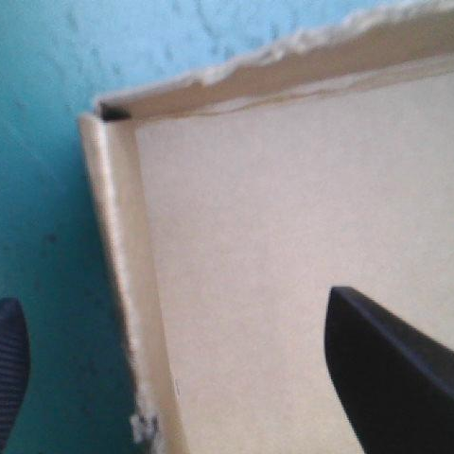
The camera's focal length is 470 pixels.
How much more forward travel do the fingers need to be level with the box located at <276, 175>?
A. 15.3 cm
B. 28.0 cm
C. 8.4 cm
C. 8.4 cm
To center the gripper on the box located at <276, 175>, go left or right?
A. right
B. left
A. right
